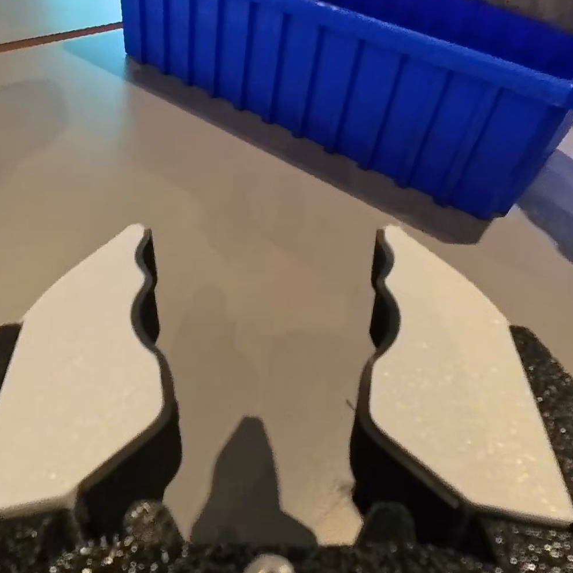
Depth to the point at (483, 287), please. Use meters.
0.277 meters

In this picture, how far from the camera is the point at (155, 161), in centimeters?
31.9 centimeters

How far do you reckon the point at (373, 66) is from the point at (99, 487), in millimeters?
313 millimeters

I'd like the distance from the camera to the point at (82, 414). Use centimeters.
7.2 centimeters

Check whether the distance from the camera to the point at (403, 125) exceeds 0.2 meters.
Yep

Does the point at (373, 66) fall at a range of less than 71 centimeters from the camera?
Yep

